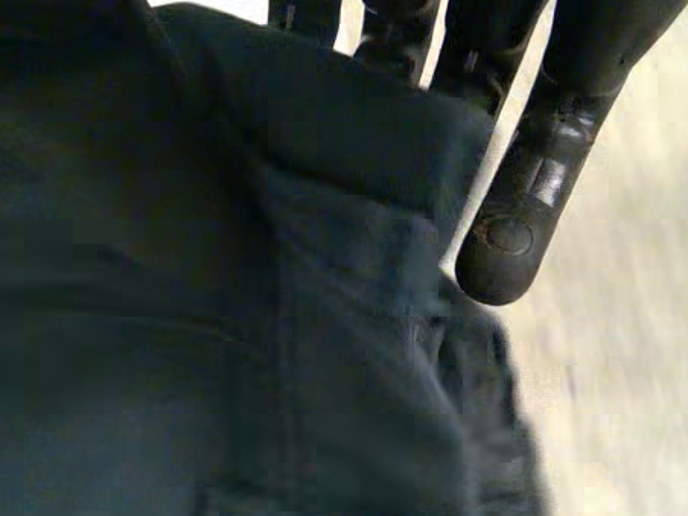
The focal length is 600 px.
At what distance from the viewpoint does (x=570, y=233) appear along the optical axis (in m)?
0.593

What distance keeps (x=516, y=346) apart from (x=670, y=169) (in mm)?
214

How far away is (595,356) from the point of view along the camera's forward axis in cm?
54.9

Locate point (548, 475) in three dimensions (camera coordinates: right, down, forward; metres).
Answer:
(0.183, 0.195, 0.535)

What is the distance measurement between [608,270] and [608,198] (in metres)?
0.071

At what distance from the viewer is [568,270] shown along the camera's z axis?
583 mm

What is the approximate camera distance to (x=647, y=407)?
0.519 m

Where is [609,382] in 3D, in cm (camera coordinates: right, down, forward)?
(23.5, 11.1, 53.8)

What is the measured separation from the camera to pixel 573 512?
51.8 cm

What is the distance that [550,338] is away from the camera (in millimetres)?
571

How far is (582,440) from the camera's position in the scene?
53.3 cm

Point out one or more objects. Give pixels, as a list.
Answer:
- shorts (136, 384)

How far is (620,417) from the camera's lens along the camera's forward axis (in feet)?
1.723
